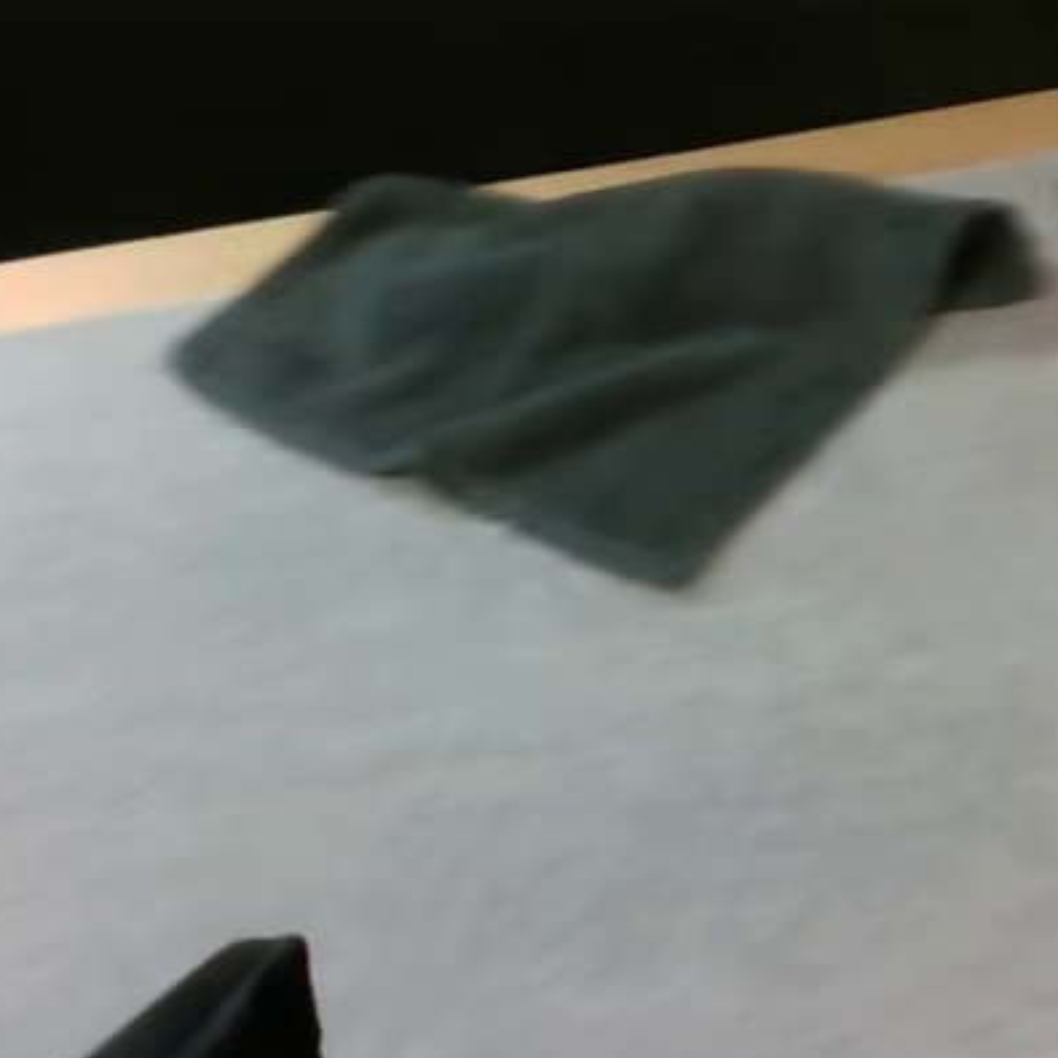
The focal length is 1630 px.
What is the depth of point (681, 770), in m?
0.55
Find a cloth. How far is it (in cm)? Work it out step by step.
Pixel: (601, 368)
Edges: (197, 387), (882, 375)
Size in the image = sqrt((882 - 197)^2 + (387 - 375)^2) = 685 px
True size ≈ 30.1 cm
Depth = focal length * true size / size in the image = 1630 * 30.1 / 685 = 71.6 cm
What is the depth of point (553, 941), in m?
0.52
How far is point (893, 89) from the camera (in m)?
1.24
